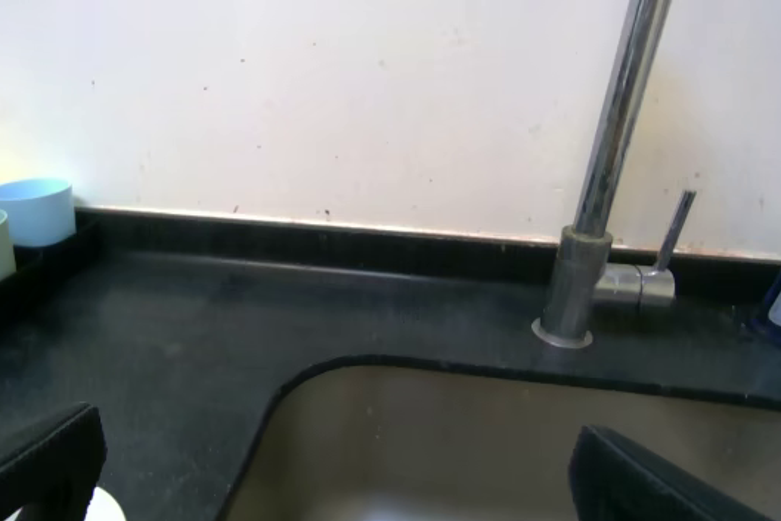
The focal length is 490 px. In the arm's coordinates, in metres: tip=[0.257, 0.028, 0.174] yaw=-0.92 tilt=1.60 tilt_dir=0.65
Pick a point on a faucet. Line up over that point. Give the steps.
Faucet: at (620, 120)
Where the gripper would land: below the picture
Error right in the picture ≈ 0.186 m
Error up in the picture ≈ 0.264 m
Picture right, in the arm's axes = (cos(yaw), sin(yaw)) = (cos(-0.92), sin(-0.92)) = (0.606, -0.796)
Picture up, in the arm's axes = (-sin(yaw), cos(yaw)) = (0.796, 0.606)
Move = error right × picture right + error up × picture up = 0.186 × (0.606, -0.796) + 0.264 × (0.796, 0.606) = (0.323, 0.012) m
Goal = tip + move = (0.257, 0.028) + (0.323, 0.012) = (0.580, 0.040) m
Distance to move = √(0.323² + 0.012²) = 0.323 m
Lined up before moving (within 0.02 m)? 0.323 ≥ 0.02, so no
